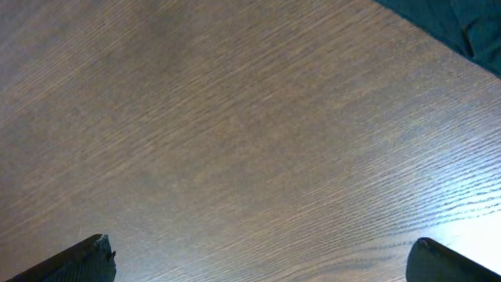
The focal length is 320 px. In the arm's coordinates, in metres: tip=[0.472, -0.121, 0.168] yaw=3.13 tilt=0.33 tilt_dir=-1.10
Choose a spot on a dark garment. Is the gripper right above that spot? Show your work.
Dark garment: pixel (493, 7)
Spot straight below the gripper: (293, 149)
Gap right in the picture ≈ 0.140 m
Gap up in the picture ≈ 0.110 m
Picture right, in the arm's axes = (cos(yaw), sin(yaw)) = (cos(3.13), sin(3.13)) = (-1.000, 0.012)
Picture up, in the arm's axes = (-sin(yaw), cos(yaw)) = (-0.012, -1.000)
Move = gap right * picture right + gap up * picture up = 0.140 * (-1.000, 0.012) + 0.110 * (-0.012, -1.000) = (-0.141, -0.108) m
New position = tip + move = (0.472, -0.121) + (-0.141, -0.108) = (0.331, -0.229) m
Distance to move = sqrt((-0.141)^2 + (-0.108)^2) = 0.178 m
Lined up (within 0.02 m)? 0.178 >= 0.02, so no
